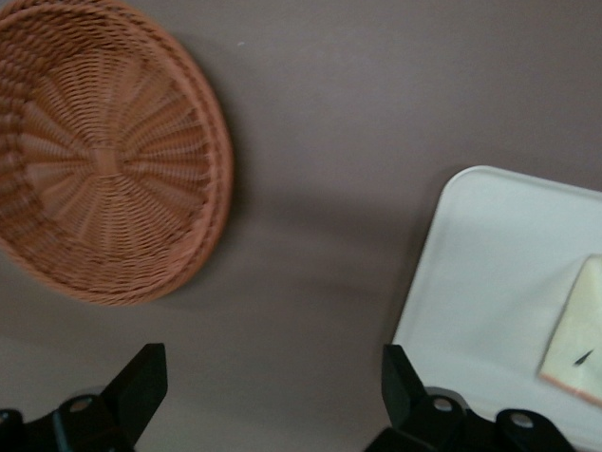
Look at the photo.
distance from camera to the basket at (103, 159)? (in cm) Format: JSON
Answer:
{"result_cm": 39.7}
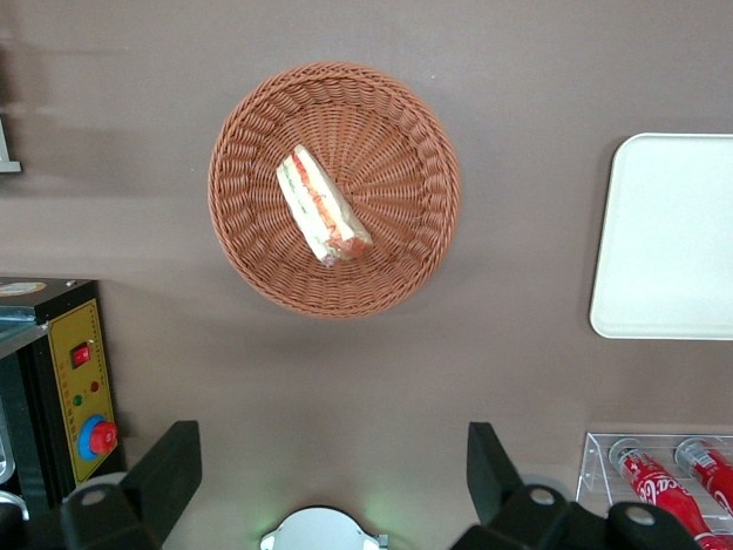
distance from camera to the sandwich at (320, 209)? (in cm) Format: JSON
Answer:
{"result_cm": 48.9}
